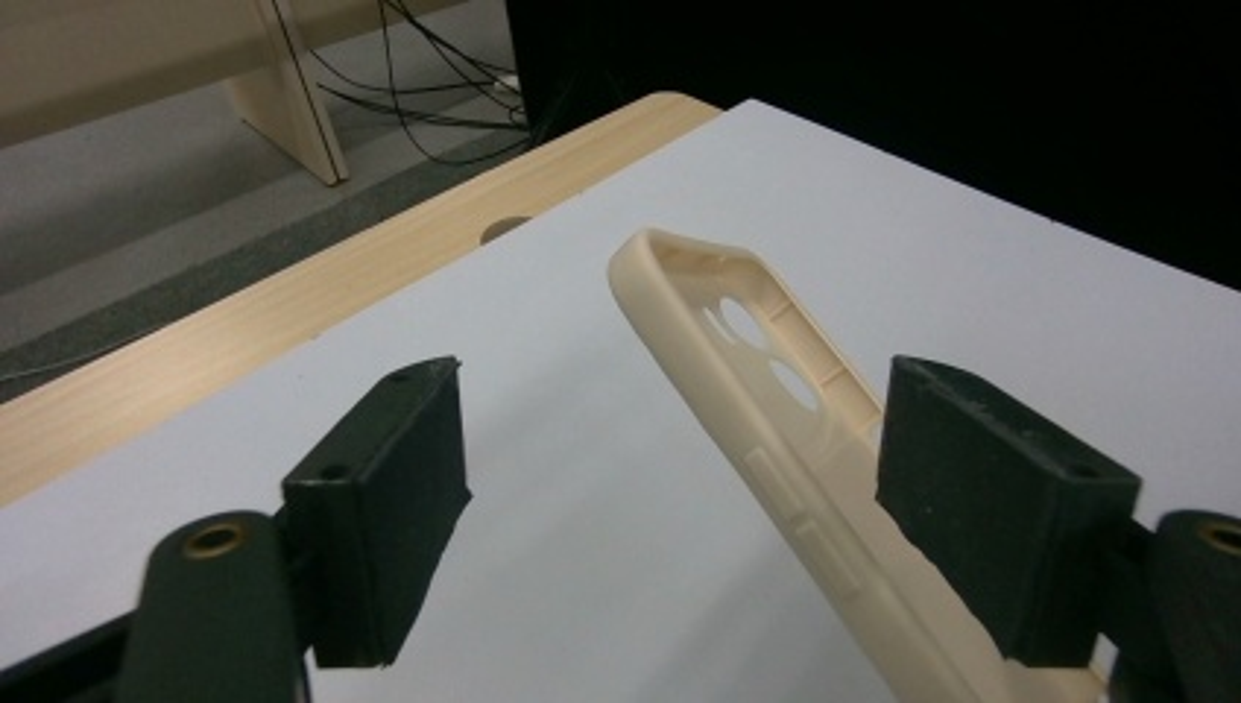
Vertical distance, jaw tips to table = 16.4 cm
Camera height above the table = 25.2 cm
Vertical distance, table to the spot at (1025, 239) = 0.0 cm
